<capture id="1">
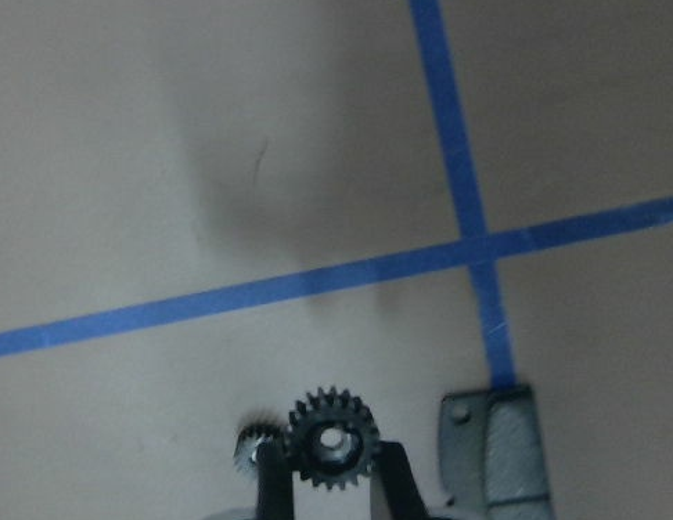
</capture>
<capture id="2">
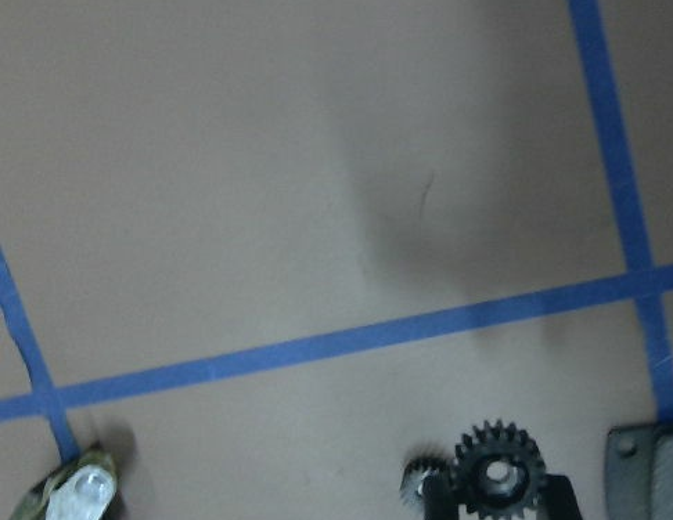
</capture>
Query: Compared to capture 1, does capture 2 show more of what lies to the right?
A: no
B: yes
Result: A
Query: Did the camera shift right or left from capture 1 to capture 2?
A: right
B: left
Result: B
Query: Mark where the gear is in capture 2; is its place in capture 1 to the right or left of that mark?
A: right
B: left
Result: B
